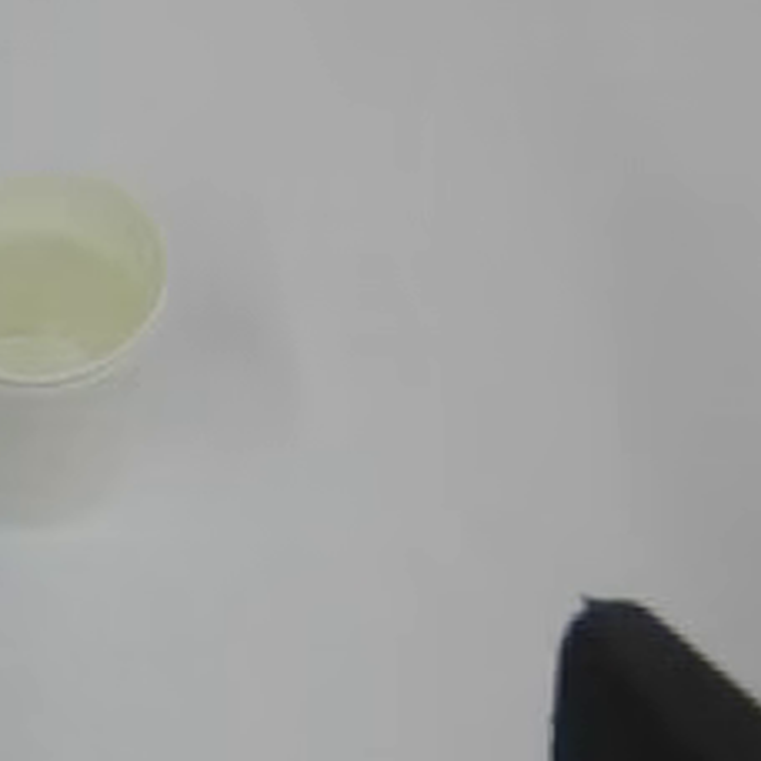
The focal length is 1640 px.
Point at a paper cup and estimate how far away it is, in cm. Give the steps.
Pixel: (38, 282)
Endpoints: (36, 178), (36, 519)
Apparent size = 519 − 178 = 341 px
Real size ≈ 9.7 cm
Depth = focal length × real size ÷ apparent size = 1640 × 9.7 ÷ 341 = 46.7 cm
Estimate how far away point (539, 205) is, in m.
0.576
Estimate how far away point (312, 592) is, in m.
0.464
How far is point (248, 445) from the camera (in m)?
0.496
